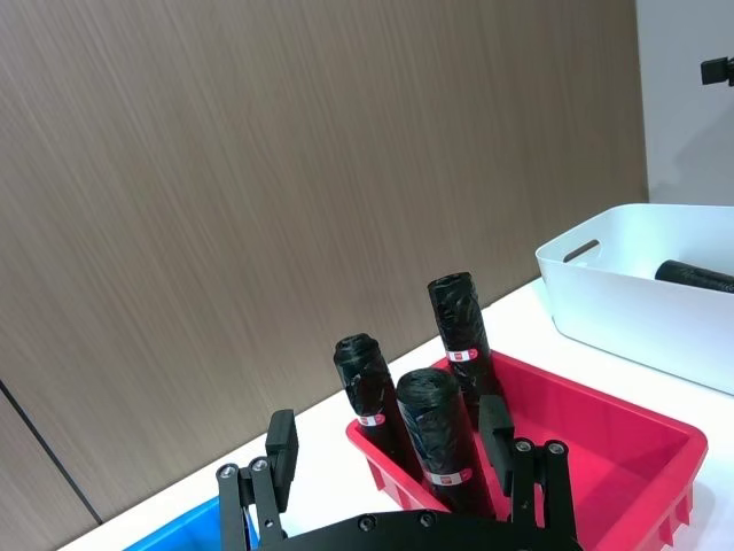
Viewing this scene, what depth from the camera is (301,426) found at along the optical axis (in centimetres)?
57.4

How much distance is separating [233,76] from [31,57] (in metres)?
0.180

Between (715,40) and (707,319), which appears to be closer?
(707,319)

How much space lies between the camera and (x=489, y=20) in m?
0.615

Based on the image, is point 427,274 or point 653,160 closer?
point 427,274

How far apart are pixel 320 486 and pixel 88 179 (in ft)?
1.280

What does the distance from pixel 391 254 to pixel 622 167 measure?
487 mm

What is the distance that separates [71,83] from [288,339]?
0.353m

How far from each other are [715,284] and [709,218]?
82 millimetres

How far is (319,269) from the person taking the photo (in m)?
0.574

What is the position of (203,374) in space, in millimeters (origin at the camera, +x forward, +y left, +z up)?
(530, 195, -125)

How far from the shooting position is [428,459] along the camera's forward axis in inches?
12.02

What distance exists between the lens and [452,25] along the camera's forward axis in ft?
1.945

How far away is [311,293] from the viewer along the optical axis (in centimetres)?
57.5

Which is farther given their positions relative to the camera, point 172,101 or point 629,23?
point 629,23

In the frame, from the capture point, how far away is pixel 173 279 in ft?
1.633

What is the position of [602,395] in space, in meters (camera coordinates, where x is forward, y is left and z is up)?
(0.371, -0.193, -0.105)

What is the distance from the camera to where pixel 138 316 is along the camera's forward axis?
0.487 meters

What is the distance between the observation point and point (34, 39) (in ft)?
1.335

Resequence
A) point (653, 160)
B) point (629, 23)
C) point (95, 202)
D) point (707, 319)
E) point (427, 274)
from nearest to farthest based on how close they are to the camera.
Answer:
point (707, 319) < point (95, 202) < point (427, 274) < point (629, 23) < point (653, 160)

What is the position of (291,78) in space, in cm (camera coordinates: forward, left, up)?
(51.5, 8.9, 21.8)

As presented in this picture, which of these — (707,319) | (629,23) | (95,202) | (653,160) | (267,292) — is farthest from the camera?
(653,160)

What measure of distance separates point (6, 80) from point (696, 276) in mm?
754
